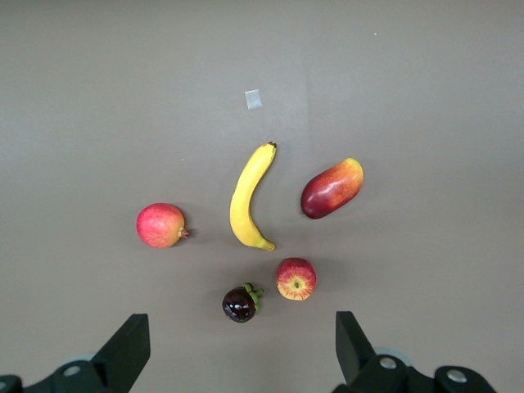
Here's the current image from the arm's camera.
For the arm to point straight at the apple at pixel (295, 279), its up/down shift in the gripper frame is 0.10 meters down.
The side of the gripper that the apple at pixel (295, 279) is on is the right.
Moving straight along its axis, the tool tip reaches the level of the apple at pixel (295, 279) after 0.34 meters.
